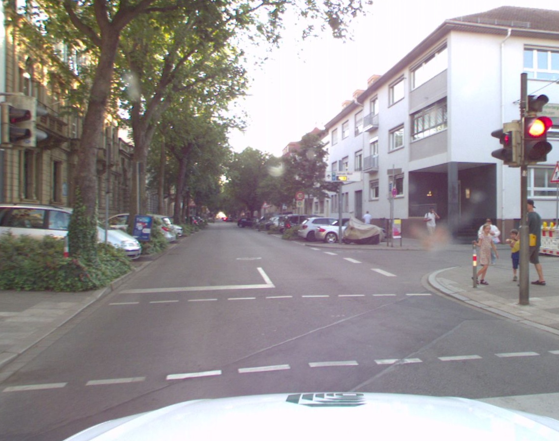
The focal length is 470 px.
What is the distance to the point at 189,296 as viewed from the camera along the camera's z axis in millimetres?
9083

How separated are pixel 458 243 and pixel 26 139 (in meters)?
20.0

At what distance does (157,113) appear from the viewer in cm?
1881

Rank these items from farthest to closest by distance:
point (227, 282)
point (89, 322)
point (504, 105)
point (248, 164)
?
point (248, 164) → point (504, 105) → point (227, 282) → point (89, 322)

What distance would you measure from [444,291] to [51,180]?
23113mm

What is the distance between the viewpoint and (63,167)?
1123 inches

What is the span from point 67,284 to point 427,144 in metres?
21.0

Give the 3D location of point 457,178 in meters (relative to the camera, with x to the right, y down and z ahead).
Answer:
(10.54, -2.47, 27.00)

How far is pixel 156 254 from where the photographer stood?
17304 millimetres

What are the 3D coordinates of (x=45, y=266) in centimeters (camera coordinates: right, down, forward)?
(-446, 86, 962)

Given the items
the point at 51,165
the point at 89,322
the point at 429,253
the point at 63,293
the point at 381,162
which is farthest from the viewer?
the point at 381,162

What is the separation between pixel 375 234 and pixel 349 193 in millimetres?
18794

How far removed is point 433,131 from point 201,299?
19.8 meters

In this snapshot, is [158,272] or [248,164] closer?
[158,272]

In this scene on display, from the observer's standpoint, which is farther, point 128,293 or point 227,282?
point 227,282

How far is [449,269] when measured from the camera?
12.4 meters

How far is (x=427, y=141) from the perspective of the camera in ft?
84.1

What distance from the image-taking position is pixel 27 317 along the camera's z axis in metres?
7.30

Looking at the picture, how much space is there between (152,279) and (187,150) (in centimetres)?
2457

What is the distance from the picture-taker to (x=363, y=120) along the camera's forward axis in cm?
3702

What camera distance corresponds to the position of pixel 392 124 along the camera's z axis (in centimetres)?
3057

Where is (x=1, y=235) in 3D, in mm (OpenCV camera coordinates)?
(-7292, 383, 13296)

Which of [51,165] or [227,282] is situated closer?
[227,282]
